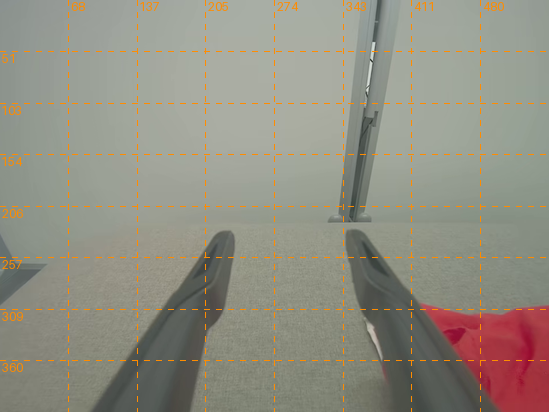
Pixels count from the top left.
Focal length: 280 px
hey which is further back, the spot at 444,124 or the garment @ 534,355 The spot at 444,124, it's more distant.
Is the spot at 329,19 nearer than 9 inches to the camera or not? No.
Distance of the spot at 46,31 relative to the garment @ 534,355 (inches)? Best guess: 36.7 inches.
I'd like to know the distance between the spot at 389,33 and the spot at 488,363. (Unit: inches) Roughly 25.0 inches in a straight line.
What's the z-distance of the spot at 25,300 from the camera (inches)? Depth: 12.2 inches.
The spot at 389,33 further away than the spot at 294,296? Yes.
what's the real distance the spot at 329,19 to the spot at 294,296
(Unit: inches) About 22.2 inches apart.
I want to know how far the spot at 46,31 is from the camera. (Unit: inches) The depth is 24.2 inches.
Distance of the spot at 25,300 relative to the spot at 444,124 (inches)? Somewhere around 32.1 inches.
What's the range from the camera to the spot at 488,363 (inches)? Estimated at 6.8 inches.
